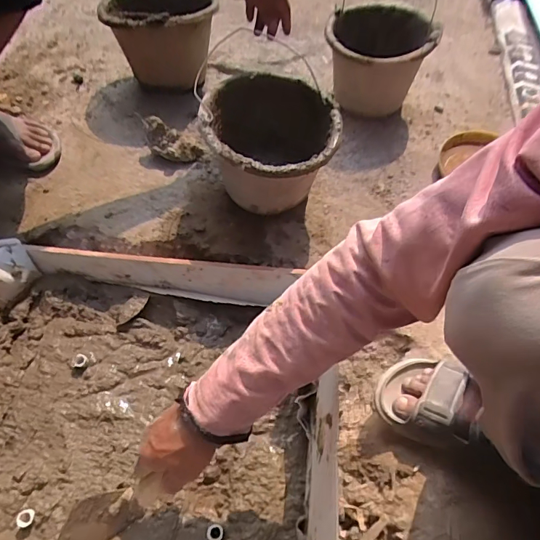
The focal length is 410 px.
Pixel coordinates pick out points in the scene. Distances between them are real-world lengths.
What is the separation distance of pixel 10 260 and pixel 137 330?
22.6 centimetres

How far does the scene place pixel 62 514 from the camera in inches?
20.62

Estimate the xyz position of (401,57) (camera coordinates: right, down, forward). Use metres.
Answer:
(0.246, -0.399, 0.764)

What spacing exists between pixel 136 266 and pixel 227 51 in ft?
2.14

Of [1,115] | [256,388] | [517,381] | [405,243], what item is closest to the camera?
[517,381]

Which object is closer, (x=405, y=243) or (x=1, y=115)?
(x=405, y=243)

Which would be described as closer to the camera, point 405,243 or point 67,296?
point 405,243

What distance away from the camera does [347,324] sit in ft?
1.22

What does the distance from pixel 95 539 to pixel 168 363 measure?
0.23m

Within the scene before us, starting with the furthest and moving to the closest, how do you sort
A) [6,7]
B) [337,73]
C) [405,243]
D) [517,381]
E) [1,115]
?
[337,73] > [1,115] > [6,7] > [405,243] > [517,381]

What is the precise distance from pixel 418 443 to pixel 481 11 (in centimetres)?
132.8

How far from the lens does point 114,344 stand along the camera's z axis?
0.65 meters

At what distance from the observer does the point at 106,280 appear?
2.293ft

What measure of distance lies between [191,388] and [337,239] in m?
0.38

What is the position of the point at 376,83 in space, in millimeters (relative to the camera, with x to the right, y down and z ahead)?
(224, -394, 865)

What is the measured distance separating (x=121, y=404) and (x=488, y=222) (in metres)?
0.55

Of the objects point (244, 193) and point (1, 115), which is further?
point (1, 115)

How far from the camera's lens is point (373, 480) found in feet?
1.78

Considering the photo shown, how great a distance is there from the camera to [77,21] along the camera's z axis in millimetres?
1088

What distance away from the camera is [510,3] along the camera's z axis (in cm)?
119.1

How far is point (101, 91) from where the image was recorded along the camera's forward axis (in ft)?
3.00

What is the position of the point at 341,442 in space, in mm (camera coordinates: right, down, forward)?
(101, 244, 583)

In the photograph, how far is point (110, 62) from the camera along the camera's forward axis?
0.98 m
